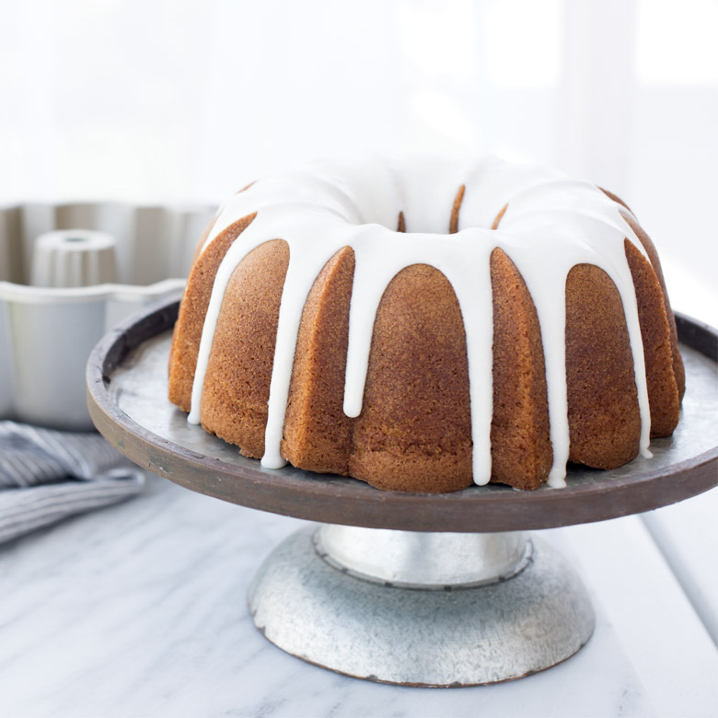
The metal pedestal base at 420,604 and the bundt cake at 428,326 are seventeen centimetres apart.
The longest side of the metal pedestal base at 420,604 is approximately eighteen centimetres.
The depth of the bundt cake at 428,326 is sixty-nine centimetres.
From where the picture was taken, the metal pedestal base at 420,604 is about seventy-eight centimetres away.
